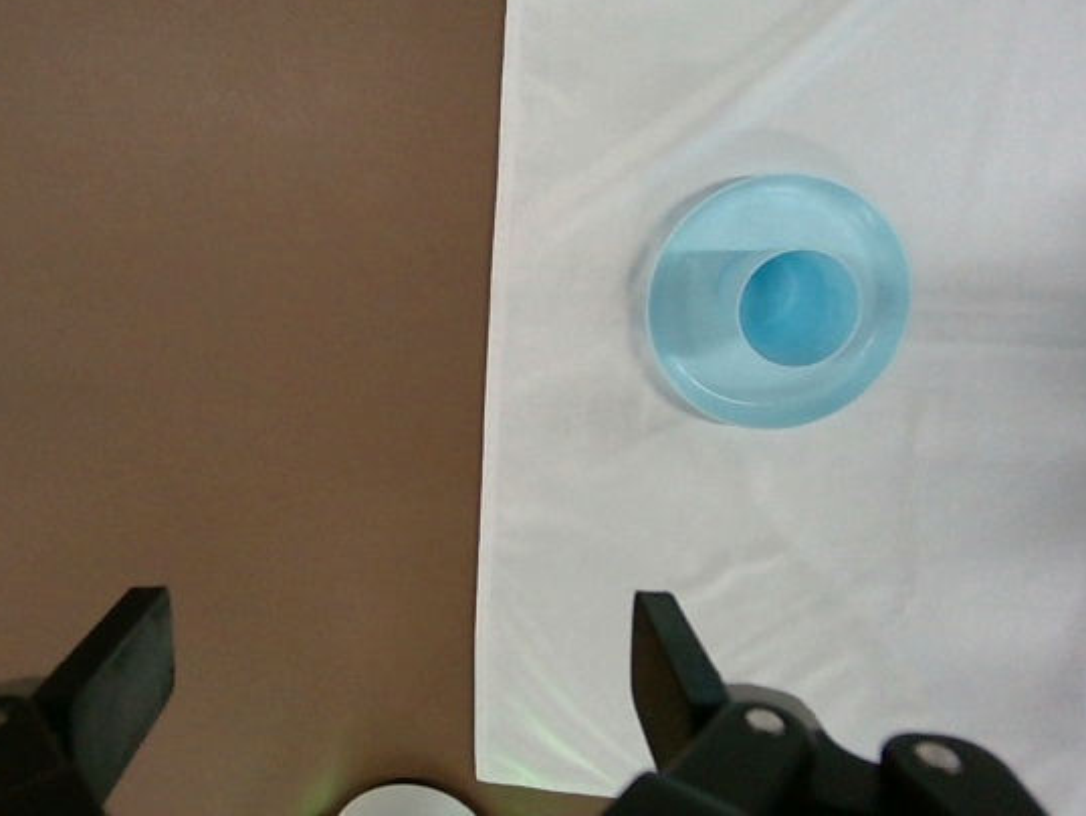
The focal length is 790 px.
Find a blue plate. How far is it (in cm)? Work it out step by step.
Pixel: (778, 301)
Edges: (646, 301), (909, 301)
Apparent size = 909 - 646 = 263 px
True size ≈ 18.5 cm
Depth = focal length * true size / apparent size = 790 * 18.5 / 263 = 55.6 cm
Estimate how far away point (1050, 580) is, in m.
0.598
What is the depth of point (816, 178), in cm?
54.5
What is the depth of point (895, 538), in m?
0.598
